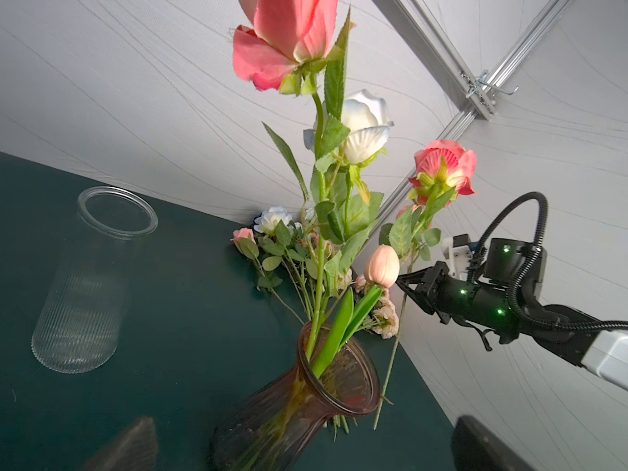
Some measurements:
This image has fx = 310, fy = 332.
On a mirror-reversed display of this view, which side of the brown vase would the pink bud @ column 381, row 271 show up on, left or right? left
If this photo were flipped upside down, would the pink bud appear below the brown vase? yes
Is pulling the pink bud to the left in the photo a way to move it away from the brown vase? no
